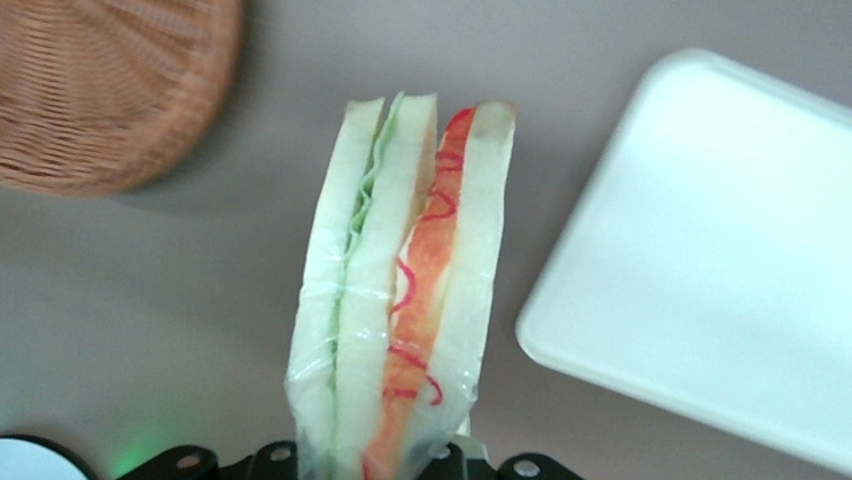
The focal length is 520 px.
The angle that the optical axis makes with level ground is 65 deg.
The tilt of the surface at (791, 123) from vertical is 89 deg.
